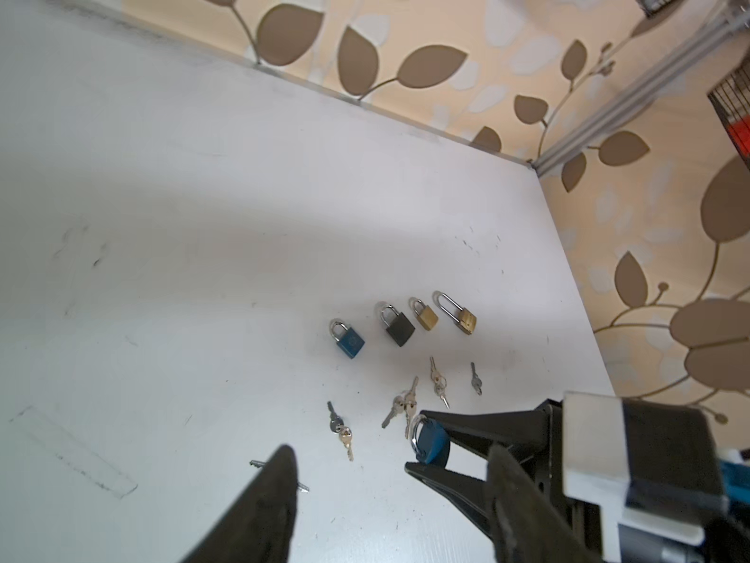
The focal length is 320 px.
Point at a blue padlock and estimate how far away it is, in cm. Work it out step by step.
Pixel: (430, 445)
Edge pixels: (411, 436), (450, 444)
Apparent size = sqrt((450 - 411)**2 + (444 - 436)**2) = 40 px
True size ~ 2.5 cm
Depth = focal length * true size / apparent size = 320 * 2.5 / 40 = 20.0 cm
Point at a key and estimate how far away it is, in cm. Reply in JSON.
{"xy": [475, 380], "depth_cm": 44.8}
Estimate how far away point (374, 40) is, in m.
0.462
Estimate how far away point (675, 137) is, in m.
0.616
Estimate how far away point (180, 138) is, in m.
0.343
